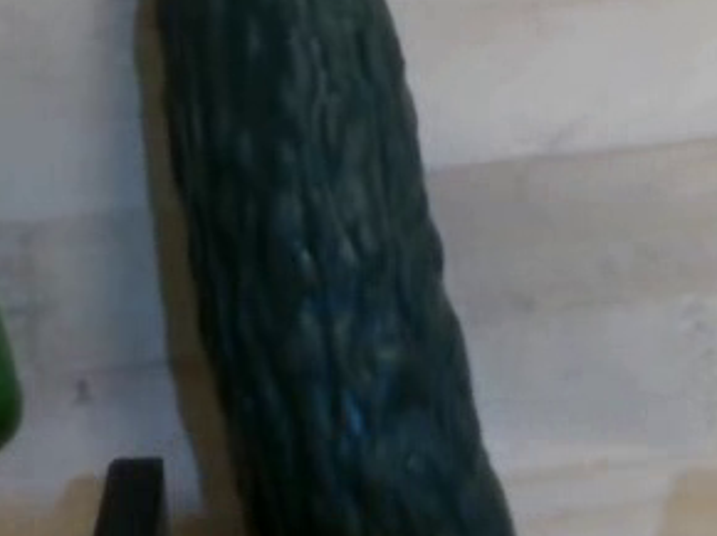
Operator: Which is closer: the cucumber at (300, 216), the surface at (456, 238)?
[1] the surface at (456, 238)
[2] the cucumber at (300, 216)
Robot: [2]
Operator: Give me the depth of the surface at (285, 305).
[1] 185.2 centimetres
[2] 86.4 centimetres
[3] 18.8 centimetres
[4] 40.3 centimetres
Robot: [3]
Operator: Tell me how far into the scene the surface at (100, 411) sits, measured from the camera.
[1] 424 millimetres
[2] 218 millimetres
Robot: [2]
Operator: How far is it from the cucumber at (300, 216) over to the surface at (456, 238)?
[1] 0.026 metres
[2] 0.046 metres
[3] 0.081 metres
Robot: [2]
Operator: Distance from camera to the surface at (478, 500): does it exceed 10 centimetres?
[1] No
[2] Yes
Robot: [2]
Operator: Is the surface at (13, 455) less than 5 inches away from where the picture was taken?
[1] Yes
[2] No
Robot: [2]
